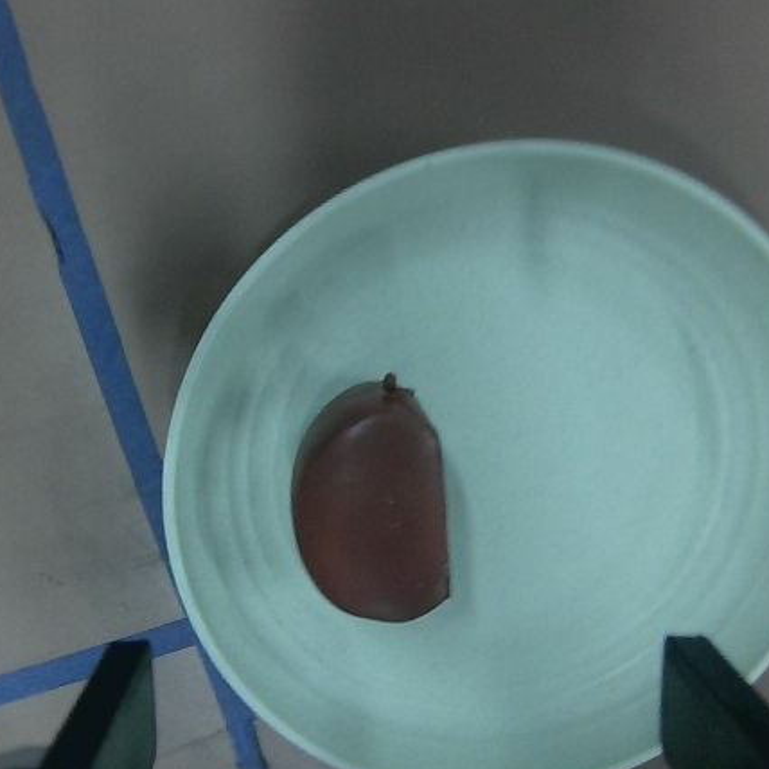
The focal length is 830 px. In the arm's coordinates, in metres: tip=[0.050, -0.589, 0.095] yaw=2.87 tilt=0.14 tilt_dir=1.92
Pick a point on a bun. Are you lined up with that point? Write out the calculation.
Bun: pixel (378, 505)
Where the gripper would land: (367, 536)
Error right in the image ≈ 0.003 m
Error up in the image ≈ 0.008 m
Image right, in the arm's axes = (cos(yaw), sin(yaw)) = (cos(2.87), sin(2.87)) = (-0.963, 0.268)
Image up, in the arm's axes = (-sin(yaw), cos(yaw)) = (-0.268, -0.963)
Move = error right * image right + error up * image up = 0.003 * (-0.963, 0.268) + 0.008 * (-0.268, -0.963) = (-0.005, -0.007) m
Goal = tip + move = (0.050, -0.589) + (-0.005, -0.007) = (0.045, -0.596) m
Distance to move = sqrt((-0.005)^2 + (-0.007)^2) = 0.009 m
Lined up (within 0.02 m)? 0.009 < 0.02, so yes
